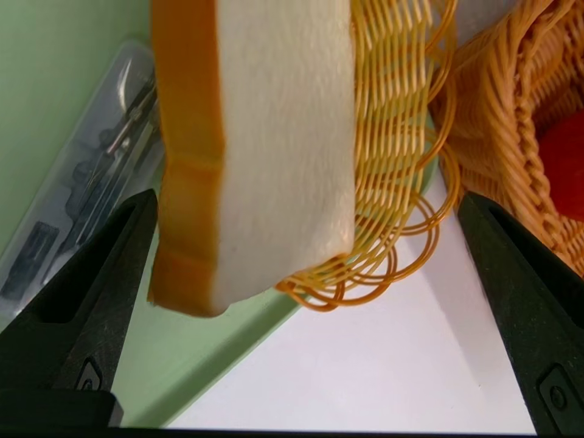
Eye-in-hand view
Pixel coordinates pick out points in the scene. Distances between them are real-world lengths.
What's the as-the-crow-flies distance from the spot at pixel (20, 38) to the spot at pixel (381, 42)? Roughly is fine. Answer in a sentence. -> I get 151 millimeters.
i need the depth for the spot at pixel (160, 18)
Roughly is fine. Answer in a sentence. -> I'd estimate 96 millimeters.
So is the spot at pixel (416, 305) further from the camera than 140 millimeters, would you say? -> Yes.
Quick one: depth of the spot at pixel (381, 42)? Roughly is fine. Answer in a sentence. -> The spot at pixel (381, 42) sits about 185 millimeters away.
